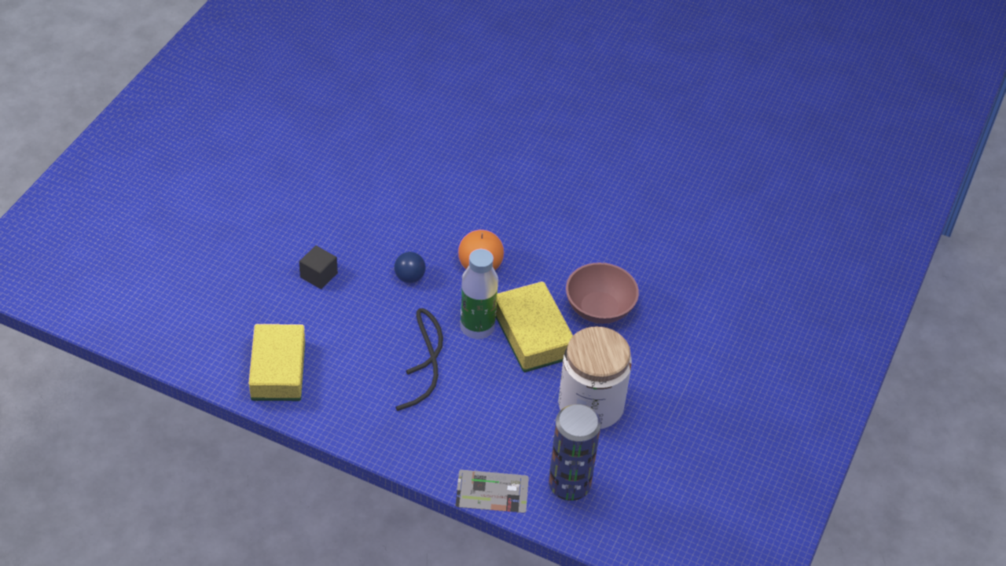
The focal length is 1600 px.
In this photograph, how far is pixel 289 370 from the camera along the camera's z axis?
2.010 m

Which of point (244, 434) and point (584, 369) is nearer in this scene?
point (584, 369)

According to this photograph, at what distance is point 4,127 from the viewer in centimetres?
320.3

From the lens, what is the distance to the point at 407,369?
2.057 metres

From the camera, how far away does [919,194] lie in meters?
2.318

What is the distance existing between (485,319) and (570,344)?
0.160 m

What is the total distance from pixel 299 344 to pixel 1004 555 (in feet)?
4.310

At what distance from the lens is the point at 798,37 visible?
8.320 feet

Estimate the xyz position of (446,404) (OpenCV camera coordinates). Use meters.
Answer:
(-0.072, 0.155, 2.032)

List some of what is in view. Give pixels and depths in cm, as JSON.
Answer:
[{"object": "bottle", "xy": [479, 295], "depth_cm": 203.7}, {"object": "can", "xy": [574, 451], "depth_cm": 186.3}]

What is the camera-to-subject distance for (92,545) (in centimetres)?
258.9

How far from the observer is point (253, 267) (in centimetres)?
216.7

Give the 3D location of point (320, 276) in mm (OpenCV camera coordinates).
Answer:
(-243, -9, 2125)

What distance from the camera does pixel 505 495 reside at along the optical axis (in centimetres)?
194.5

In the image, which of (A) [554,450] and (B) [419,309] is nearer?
(A) [554,450]

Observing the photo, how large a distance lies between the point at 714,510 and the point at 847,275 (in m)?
0.447

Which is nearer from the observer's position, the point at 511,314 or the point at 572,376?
the point at 572,376

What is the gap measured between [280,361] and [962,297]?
1.533 m
